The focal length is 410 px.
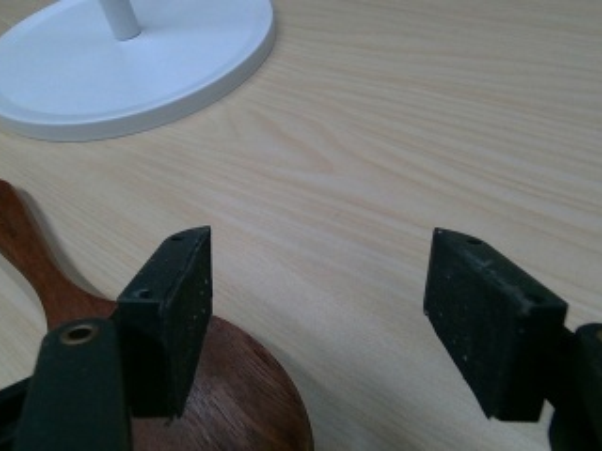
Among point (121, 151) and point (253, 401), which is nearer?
point (253, 401)

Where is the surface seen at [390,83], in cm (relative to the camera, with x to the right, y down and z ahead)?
(5.1, -8.1, 23.5)

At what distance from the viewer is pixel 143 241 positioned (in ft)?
0.58

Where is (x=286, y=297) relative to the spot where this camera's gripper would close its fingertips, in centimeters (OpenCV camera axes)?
(-0.8, 2.1, 4.3)

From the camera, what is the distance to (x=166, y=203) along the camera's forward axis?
0.19m

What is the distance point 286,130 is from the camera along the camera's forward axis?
217mm

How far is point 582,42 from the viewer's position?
0.25 meters

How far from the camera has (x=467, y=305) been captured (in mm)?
85

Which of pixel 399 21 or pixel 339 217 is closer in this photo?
pixel 339 217

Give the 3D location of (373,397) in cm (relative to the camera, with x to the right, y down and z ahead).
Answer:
(2.3, 5.5, 13.1)

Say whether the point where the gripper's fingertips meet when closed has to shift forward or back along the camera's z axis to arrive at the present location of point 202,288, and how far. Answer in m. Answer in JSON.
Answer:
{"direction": "back", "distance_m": 0.024}

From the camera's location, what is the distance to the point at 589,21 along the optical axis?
25.9cm

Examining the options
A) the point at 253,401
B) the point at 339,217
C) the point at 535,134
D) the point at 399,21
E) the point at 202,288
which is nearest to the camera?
the point at 202,288

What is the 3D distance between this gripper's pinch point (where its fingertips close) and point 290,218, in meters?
0.07

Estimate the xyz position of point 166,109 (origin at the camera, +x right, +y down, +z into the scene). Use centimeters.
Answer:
(-7.5, -6.5, 22.5)

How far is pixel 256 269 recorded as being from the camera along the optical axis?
0.539 ft

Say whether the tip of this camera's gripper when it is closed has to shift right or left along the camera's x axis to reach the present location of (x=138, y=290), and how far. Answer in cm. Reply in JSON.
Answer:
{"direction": "left", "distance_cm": 3.1}

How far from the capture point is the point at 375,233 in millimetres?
170

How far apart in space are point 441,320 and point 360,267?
67 millimetres

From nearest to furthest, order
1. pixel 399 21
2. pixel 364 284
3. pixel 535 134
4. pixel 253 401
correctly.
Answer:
1. pixel 253 401
2. pixel 364 284
3. pixel 535 134
4. pixel 399 21

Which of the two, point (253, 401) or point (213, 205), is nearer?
point (253, 401)

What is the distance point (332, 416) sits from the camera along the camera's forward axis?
0.13 metres

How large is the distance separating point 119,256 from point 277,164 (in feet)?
0.28

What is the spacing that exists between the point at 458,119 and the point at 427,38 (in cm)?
8.4

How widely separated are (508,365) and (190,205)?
14.9cm

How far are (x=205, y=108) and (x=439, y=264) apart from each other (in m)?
0.18

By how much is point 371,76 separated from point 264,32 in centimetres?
7.8
